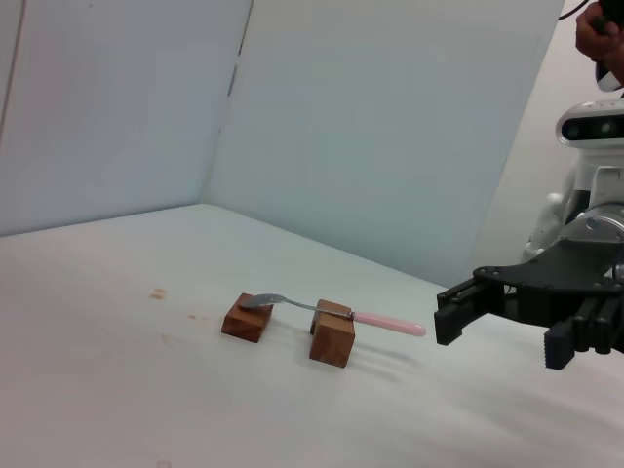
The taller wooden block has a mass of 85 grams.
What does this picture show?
A utensil with a metal end rests across brown wooden blocks on a white surface, with a black robot gripper to the right.
I'd like to know the distance between the blocks near (x=332, y=338) and the spot at (x=54, y=48). [centimetres]
34.7
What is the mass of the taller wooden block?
85 grams
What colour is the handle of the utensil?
Pink
